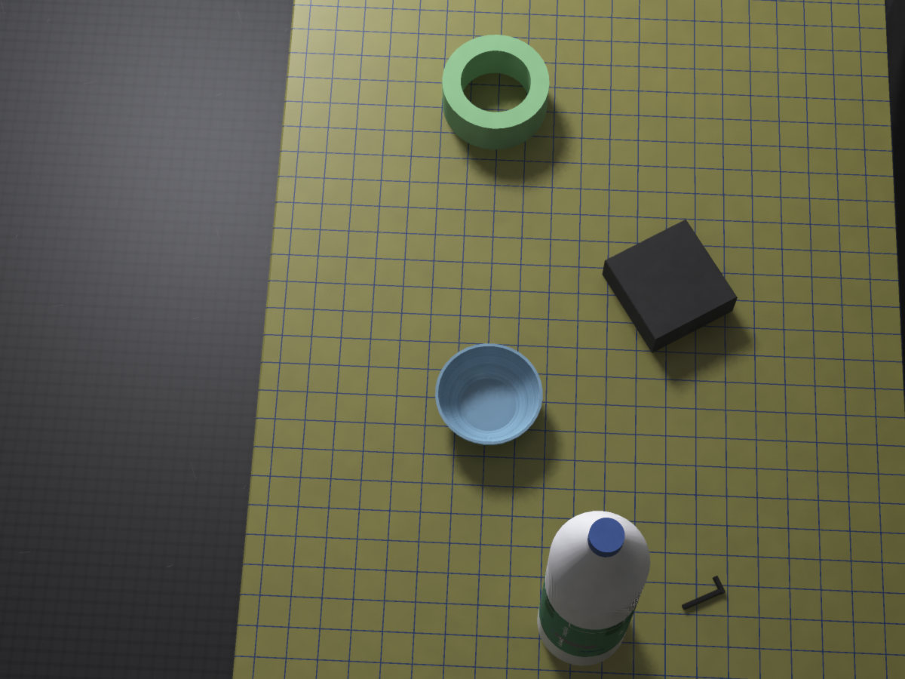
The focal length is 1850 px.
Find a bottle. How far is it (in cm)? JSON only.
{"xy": [591, 587], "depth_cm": 158.1}
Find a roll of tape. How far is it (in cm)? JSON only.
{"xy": [495, 61], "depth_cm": 203.6}
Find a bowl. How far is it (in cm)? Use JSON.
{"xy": [489, 394], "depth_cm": 191.3}
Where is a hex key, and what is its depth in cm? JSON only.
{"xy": [706, 596], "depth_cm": 183.3}
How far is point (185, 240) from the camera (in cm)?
267.8
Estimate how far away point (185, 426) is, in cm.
257.2
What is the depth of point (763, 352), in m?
1.935
